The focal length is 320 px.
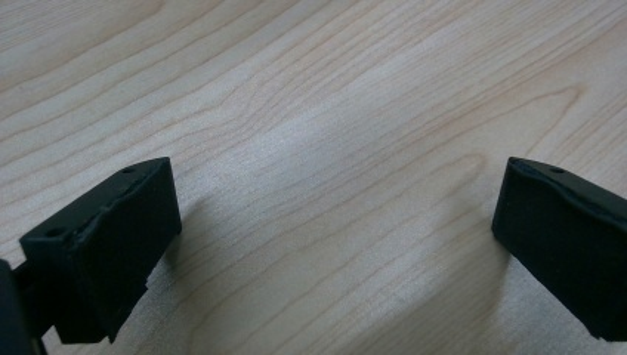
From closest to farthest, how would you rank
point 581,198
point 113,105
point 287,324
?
point 581,198, point 287,324, point 113,105

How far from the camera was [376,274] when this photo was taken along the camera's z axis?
0.298 feet

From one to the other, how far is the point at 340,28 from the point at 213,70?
0.169 ft

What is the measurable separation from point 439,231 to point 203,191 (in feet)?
0.239

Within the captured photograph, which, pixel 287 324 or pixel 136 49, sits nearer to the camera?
pixel 287 324

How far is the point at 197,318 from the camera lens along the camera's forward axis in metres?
0.086

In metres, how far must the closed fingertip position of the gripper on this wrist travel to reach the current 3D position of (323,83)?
0.036

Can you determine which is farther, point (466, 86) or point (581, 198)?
point (466, 86)

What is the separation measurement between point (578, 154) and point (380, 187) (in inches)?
2.67

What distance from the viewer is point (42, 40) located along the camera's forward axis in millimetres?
121

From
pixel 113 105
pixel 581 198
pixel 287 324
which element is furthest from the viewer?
pixel 113 105

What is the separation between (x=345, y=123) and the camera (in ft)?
0.356

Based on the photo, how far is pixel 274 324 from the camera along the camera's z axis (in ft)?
0.281

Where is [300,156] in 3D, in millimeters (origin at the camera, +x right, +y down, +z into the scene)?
(-4, -7, 104)

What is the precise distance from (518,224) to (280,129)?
0.240ft

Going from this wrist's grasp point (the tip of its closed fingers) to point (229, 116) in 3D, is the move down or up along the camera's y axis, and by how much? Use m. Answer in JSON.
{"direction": "up", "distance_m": 0.023}

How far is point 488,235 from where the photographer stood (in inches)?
3.74

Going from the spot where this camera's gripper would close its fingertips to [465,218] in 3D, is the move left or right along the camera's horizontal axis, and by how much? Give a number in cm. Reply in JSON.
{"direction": "right", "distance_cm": 3.6}

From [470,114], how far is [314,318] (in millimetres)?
84

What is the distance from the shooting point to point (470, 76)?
4.57 inches

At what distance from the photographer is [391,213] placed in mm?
97

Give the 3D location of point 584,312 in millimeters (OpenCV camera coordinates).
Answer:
(54, 27, 63)

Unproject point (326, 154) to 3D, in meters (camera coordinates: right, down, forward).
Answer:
(0.004, -0.008, 0.104)

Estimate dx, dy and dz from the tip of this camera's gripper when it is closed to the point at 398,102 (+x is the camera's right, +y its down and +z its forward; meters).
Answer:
(0.020, -0.028, 0.000)

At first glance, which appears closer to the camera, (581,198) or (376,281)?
(581,198)

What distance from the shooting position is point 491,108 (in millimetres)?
111
